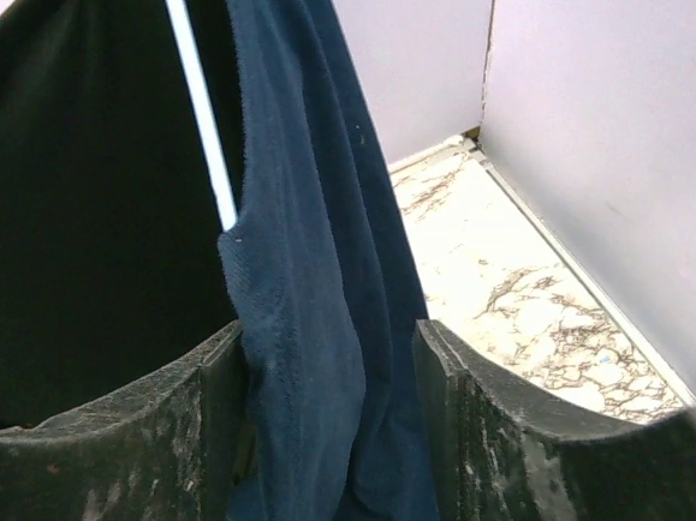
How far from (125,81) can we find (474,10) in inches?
18.60

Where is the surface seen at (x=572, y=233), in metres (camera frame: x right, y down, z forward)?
(0.291, -0.035, 0.607)

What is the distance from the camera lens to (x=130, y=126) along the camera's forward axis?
0.906 ft

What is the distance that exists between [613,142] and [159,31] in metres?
0.448

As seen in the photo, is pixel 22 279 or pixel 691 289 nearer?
pixel 22 279

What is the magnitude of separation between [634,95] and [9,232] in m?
0.512

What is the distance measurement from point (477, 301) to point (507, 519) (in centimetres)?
52.8

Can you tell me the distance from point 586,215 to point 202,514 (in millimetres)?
597

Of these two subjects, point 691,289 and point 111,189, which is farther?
point 691,289

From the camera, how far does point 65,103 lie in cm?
24.3

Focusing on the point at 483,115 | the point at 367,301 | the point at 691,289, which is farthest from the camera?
the point at 483,115

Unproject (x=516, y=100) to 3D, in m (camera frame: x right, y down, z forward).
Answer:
(0.224, -0.213, 0.628)

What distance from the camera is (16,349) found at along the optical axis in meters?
0.282

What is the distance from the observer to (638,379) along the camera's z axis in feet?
1.647

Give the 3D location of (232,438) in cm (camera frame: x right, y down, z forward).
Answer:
(-3.0, 4.7, 12.2)

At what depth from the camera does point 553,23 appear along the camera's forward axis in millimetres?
505

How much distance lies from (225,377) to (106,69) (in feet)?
0.694

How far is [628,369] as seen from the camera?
0.510 m

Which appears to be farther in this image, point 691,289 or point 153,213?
point 691,289

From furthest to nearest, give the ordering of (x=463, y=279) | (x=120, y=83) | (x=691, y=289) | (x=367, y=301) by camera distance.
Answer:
(x=463, y=279), (x=691, y=289), (x=120, y=83), (x=367, y=301)

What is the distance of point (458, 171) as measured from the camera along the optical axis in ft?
2.272

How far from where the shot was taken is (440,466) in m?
0.112

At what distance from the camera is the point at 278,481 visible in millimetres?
131
